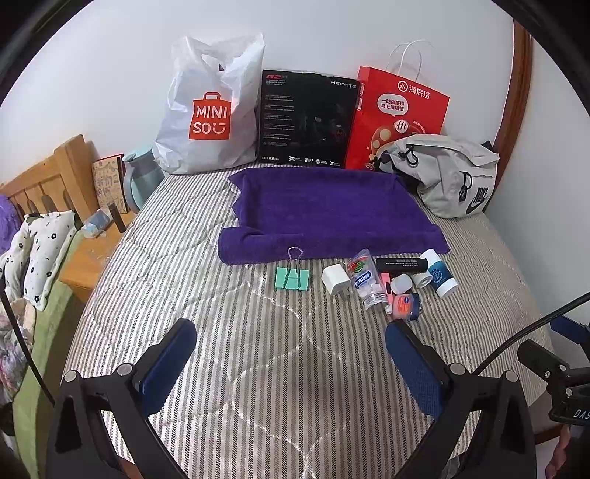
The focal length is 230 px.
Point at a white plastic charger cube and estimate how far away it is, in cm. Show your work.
Location: (336, 280)
Endpoints: (325, 288), (348, 276)
Size in pixels = sqrt((348 - 325)^2 + (288 - 276)^2) = 26 px
Physical size ≈ 3.2 cm
Distance from the camera = focal length * physical size / size in pixels = 230 * 3.2 / 26 = 28.3 cm
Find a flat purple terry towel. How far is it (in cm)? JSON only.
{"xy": [328, 210], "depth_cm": 40.0}
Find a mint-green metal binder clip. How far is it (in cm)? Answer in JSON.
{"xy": [292, 277], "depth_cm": 28.5}
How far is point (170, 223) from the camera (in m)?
0.359
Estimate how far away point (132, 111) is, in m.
0.447
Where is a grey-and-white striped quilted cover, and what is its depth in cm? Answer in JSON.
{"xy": [258, 350], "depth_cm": 22.8}
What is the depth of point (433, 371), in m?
0.063
